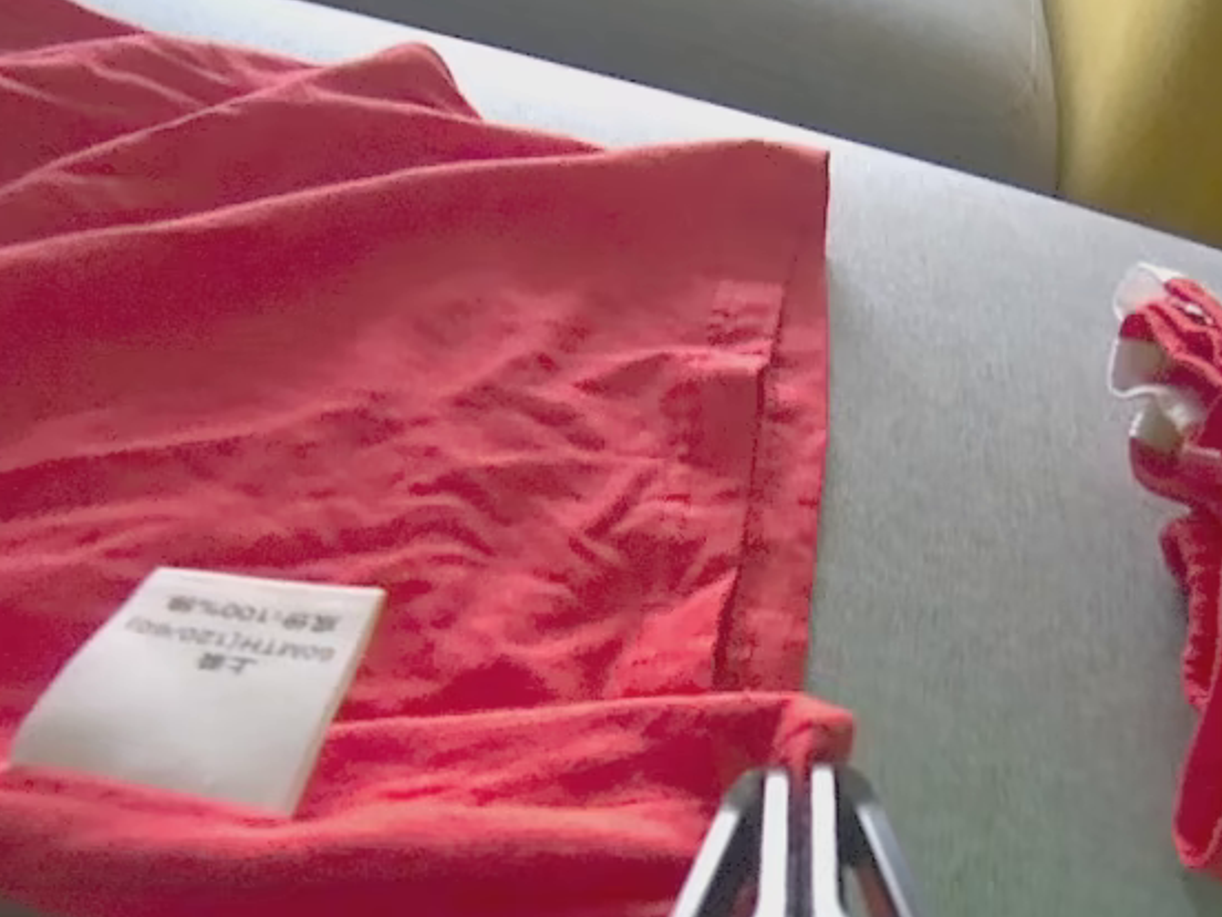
1. Is the white care label more than 3 inches in width?
no
2. Should the white care label be slid right or left to be centred horizontally, assuming the camera doesn't move?
right
